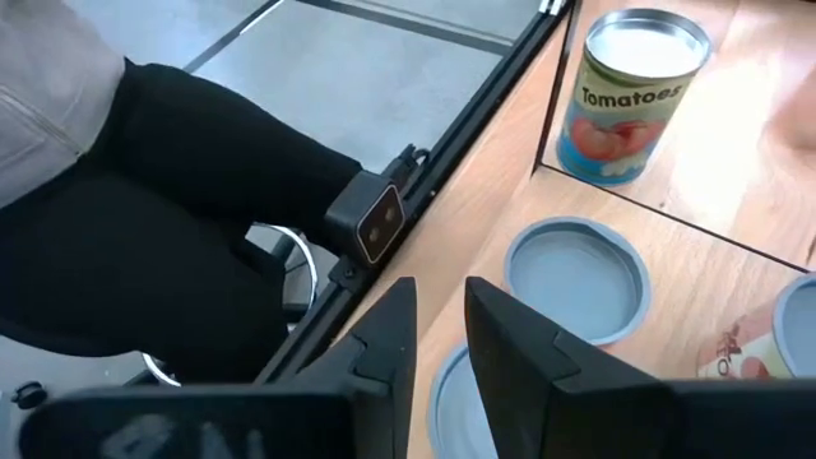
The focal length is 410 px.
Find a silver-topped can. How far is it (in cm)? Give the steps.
Pixel: (647, 49)
Edge pixels: (580, 68), (669, 118)
Size in the image = √((669 − 580)² + (118 − 68)²) = 102 px
Actual size ≈ 6.2 cm
Depth = focal length × actual size / size in the image = 410 × 6.2 / 102 = 24.9 cm
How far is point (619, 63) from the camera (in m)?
0.231
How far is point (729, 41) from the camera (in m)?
0.376
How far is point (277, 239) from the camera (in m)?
1.162
